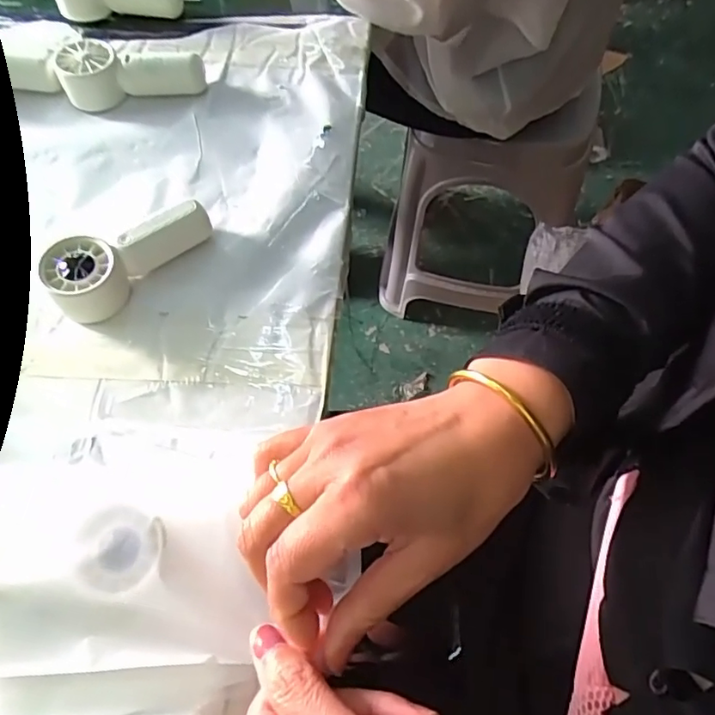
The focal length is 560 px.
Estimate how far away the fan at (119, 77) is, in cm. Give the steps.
Opposite edges: (56, 75), (205, 75)
True size ≈ 11.9 cm
Size in pixels = 205 - 56 = 149 px
Distance from the camera = focal length * true size / size in pixels = 560 * 11.9 / 149 = 44.7 cm
